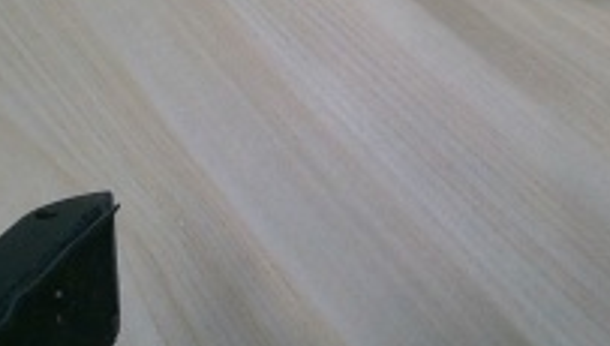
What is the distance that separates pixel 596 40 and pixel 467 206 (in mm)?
57

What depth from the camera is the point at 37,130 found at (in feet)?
0.530

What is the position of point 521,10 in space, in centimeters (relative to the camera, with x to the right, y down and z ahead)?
(5.5, -4.1, 16.6)

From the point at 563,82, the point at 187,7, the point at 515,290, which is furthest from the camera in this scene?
the point at 187,7

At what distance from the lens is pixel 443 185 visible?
143 mm

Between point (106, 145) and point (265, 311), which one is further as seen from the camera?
point (106, 145)

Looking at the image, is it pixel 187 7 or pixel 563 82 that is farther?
pixel 187 7

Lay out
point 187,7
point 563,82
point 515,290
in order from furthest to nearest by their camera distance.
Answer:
point 187,7 > point 563,82 > point 515,290

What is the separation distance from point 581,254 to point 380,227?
0.135 feet

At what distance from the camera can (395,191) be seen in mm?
143

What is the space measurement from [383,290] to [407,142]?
0.118 feet

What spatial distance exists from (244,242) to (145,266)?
0.071ft

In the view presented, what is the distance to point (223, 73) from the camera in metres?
0.165

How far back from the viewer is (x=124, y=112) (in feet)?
0.531

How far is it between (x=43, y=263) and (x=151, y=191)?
0.251 feet

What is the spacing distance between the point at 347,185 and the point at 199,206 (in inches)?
1.30

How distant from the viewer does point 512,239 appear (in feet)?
0.443

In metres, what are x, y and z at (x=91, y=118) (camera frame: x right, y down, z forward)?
(-0.053, -0.013, 0.162)

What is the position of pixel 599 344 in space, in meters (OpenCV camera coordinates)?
(0.056, 0.032, 0.123)

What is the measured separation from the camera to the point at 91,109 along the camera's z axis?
0.163 metres

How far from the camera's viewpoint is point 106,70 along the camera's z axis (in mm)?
169

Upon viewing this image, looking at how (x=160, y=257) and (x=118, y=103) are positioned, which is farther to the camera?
(x=118, y=103)

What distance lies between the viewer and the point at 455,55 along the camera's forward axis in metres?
0.161
